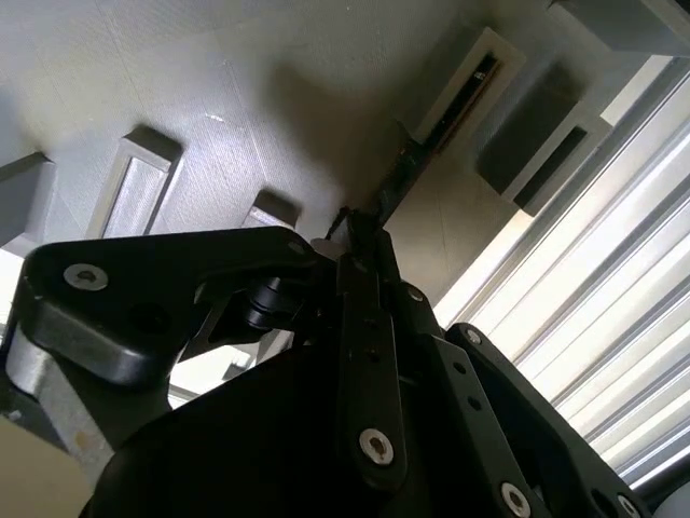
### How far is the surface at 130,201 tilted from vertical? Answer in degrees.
80°.

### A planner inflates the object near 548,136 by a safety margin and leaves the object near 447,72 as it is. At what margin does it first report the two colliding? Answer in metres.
0.02 metres.

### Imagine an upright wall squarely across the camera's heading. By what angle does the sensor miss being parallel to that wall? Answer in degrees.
61°.

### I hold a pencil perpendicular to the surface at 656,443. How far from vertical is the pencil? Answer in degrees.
1°.

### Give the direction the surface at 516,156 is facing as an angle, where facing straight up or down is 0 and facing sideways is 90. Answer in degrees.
87°.

